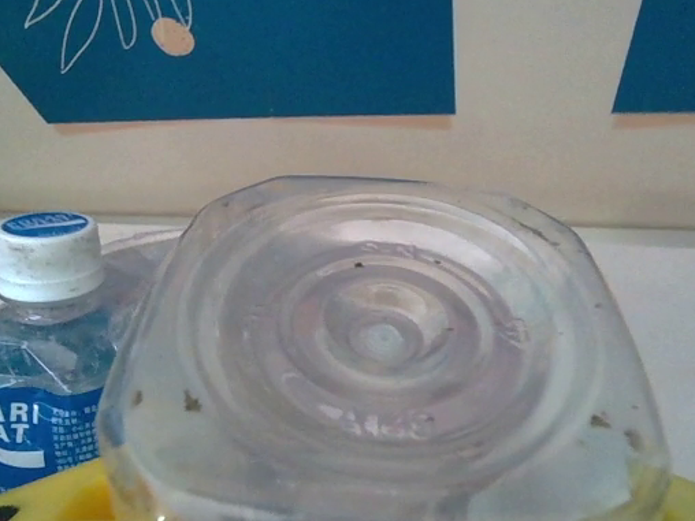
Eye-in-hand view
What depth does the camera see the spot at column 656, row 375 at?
About 42.7 centimetres.
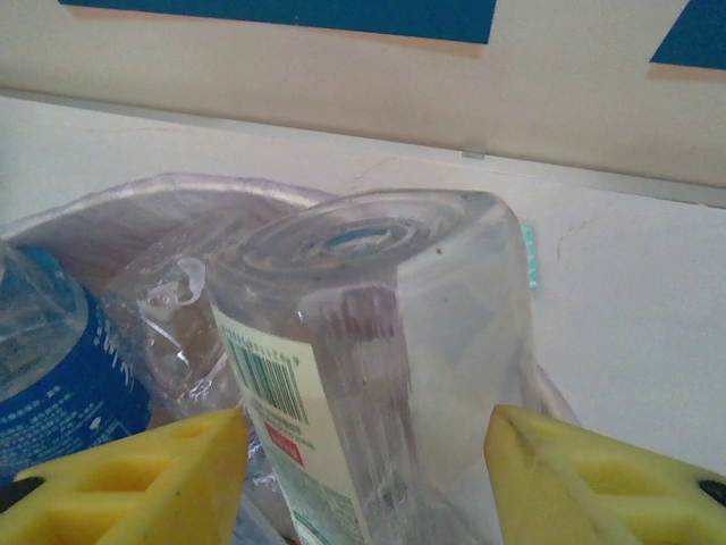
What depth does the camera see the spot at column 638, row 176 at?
About 46.6 centimetres.
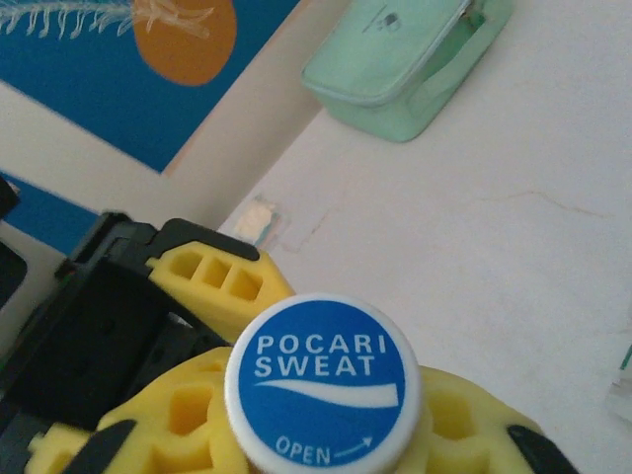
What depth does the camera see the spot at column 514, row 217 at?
About 40.9 centimetres.
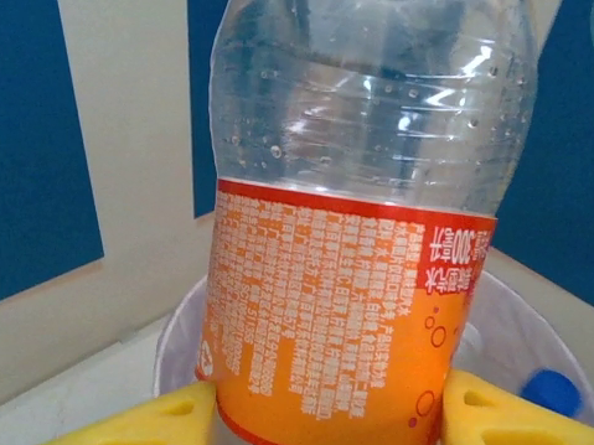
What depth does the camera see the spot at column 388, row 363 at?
About 7.5 centimetres.
